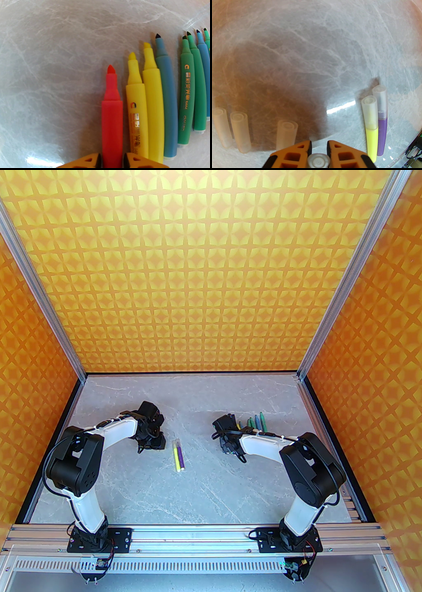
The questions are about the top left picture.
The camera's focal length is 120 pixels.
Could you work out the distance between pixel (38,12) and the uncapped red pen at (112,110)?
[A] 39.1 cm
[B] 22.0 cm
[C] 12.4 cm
[C] 12.4 cm
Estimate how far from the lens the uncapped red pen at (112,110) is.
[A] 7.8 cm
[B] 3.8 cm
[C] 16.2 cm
[A] 7.8 cm
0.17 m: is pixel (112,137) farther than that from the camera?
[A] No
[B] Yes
[A] No
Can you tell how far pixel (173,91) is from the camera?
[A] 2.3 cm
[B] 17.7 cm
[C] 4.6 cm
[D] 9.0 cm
[D] 9.0 cm
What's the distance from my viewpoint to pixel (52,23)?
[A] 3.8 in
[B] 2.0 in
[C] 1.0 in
[A] 3.8 in
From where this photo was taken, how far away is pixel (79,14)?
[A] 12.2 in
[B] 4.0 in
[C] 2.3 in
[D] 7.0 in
[B] 4.0 in
